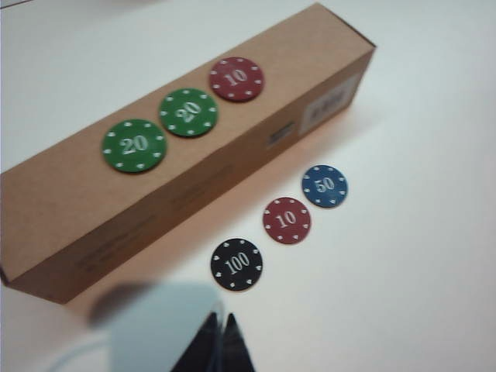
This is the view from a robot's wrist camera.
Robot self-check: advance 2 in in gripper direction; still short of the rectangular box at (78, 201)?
yes
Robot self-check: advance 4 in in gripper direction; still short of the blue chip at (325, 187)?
yes
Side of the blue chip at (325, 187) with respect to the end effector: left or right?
The answer is right.
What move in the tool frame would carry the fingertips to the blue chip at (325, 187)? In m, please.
The TCP reaches the blue chip at (325, 187) after a tool-frame translation of 0.066 m to the right, 0.062 m down and 0.191 m forward.
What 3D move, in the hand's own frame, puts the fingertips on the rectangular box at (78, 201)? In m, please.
You'd move 0.093 m to the left, 0.026 m down and 0.108 m forward.
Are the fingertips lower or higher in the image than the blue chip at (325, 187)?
In the image, the fingertips appear lower than the blue chip at (325, 187).
